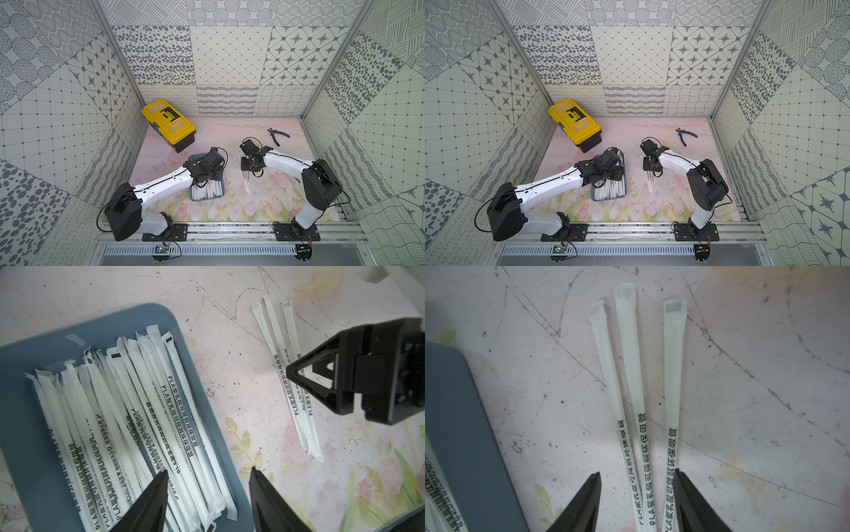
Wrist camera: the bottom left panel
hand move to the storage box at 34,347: Left by 6.8 inches, then up by 2.5 inches, then forward by 3.5 inches
